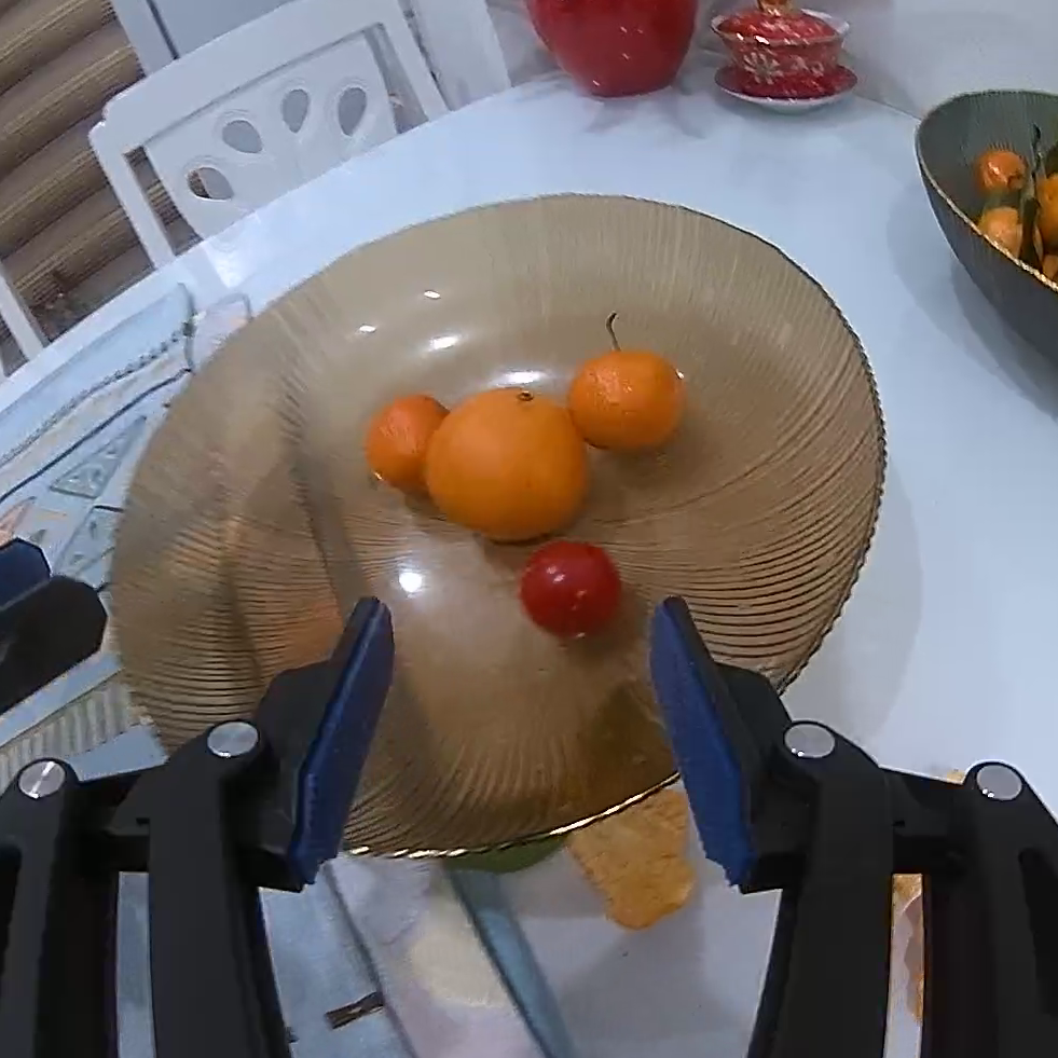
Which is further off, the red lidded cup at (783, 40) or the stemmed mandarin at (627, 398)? red lidded cup
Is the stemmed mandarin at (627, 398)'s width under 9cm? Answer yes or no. yes
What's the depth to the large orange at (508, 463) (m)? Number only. 0.226
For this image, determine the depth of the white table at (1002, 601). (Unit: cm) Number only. 18.9
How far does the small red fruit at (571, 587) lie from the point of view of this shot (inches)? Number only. 8.2
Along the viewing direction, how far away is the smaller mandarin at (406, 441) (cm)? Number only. 26.3
